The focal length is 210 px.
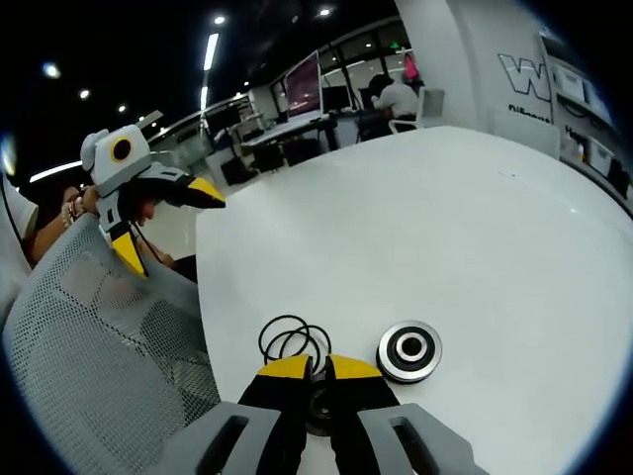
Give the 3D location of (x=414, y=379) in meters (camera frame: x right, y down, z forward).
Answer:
(0.057, 0.076, 0.098)

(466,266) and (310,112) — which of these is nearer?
(466,266)

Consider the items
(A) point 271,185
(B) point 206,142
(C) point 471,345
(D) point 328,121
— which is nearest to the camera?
(C) point 471,345

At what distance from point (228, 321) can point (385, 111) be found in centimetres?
215.3

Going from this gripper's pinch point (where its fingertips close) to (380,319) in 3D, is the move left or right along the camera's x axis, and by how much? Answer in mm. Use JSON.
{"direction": "right", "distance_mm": 43}

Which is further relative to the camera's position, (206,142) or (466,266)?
(206,142)

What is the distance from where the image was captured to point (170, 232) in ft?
7.765

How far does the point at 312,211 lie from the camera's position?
313 mm

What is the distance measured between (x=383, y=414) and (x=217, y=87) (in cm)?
538.5

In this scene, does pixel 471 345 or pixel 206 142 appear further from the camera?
pixel 206 142

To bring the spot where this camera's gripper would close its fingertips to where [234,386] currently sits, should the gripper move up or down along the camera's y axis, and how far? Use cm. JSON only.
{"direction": "down", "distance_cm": 4.3}

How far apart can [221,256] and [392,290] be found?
23.1cm

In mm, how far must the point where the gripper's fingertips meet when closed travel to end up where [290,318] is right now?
56

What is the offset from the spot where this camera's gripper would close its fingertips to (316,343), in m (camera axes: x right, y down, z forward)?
(-0.007, 0.008, 0.022)

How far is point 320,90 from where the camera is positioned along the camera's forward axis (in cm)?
49.9

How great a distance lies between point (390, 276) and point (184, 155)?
542.1 centimetres

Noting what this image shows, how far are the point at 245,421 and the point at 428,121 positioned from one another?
201.3 centimetres

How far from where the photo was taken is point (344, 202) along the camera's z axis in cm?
31.0

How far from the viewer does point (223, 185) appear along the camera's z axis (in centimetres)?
330.8

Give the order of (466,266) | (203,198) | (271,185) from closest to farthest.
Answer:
(466,266) → (203,198) → (271,185)

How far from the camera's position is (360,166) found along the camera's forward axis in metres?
0.428

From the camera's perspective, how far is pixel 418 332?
4.54 inches

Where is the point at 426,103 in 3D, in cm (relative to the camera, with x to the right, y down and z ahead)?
(88.0, -121.1, 123.0)

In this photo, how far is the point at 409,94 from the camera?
142.1 centimetres

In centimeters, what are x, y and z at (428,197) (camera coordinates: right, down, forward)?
(16.2, -8.0, 27.3)

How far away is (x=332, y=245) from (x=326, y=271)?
40 millimetres

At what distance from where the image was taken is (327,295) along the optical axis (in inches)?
7.22
